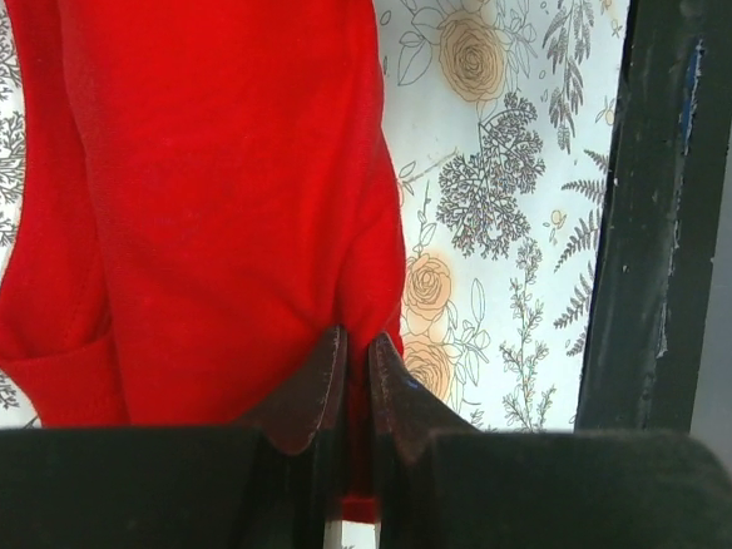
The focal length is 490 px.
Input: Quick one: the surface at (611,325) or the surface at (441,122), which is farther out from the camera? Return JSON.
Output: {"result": "surface at (611,325)"}
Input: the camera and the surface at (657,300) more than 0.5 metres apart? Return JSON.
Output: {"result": false}
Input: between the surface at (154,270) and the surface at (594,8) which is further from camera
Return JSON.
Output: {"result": "surface at (594,8)"}
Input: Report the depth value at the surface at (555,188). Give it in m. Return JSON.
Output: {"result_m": 0.255}
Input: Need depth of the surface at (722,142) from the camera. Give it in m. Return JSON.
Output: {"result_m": 0.343}
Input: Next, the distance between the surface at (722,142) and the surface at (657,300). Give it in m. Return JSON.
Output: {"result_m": 0.132}
